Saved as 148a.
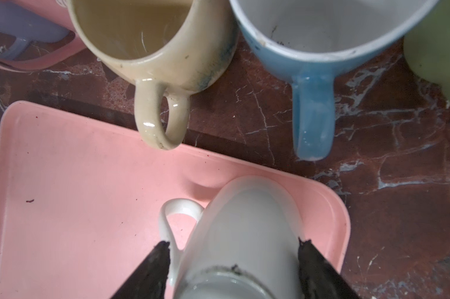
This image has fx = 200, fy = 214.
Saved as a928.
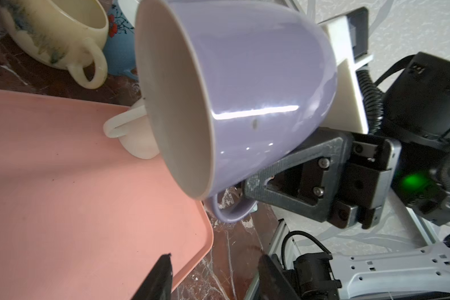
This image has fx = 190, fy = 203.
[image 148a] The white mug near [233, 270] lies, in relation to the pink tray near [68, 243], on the right side of it in the image.
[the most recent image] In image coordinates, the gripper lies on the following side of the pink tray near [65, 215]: right.
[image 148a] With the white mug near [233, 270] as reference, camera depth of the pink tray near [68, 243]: farther.
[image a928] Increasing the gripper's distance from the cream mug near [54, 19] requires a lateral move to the right.
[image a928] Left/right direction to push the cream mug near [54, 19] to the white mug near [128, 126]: right.
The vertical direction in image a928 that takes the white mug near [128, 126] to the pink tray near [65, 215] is down.
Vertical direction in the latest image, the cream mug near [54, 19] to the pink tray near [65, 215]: down.
